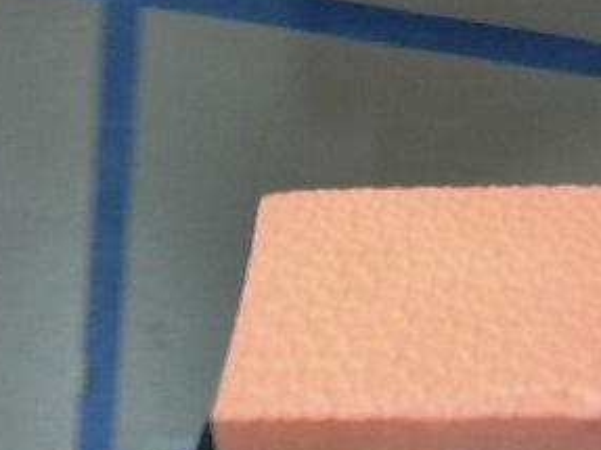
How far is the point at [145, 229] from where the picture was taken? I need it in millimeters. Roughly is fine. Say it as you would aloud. two hundred seventy-two millimetres
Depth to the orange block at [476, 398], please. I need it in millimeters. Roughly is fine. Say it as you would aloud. one hundred ten millimetres
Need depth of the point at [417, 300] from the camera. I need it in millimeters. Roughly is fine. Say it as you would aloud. one hundred twenty-eight millimetres
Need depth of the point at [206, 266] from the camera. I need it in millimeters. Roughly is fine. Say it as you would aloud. two hundred seventy-five millimetres
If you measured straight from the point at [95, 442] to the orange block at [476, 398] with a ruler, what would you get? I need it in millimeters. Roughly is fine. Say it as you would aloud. two hundred five millimetres
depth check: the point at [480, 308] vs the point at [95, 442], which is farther the point at [95, 442]
